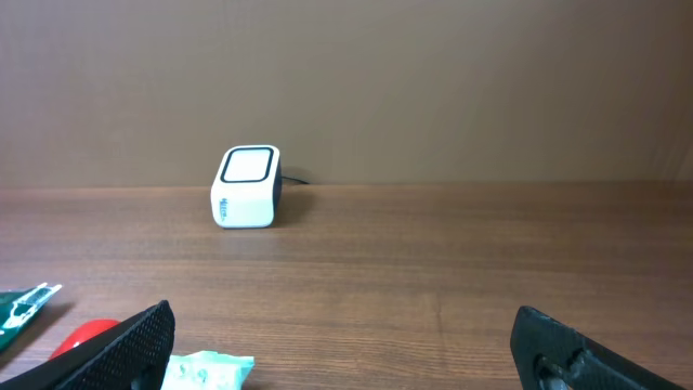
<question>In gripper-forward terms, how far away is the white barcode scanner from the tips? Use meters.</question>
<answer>0.379 m</answer>
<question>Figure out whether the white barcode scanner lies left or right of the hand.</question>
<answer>Left</answer>
